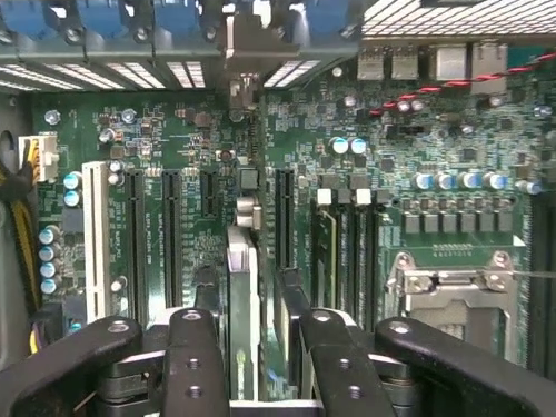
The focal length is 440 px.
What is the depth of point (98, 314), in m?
0.232
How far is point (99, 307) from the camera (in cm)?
23.2
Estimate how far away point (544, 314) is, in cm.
24.6
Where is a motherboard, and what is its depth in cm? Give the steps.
Location: (368, 195)
Edge pixels: (41, 262), (540, 195)
Apparent span = √((540 − 41)² + (262 − 195)²) = 503 px
True span ≈ 27.8 cm
Distance = focal length × true span / apparent span = 440 × 27.8 / 503 = 24.3 cm
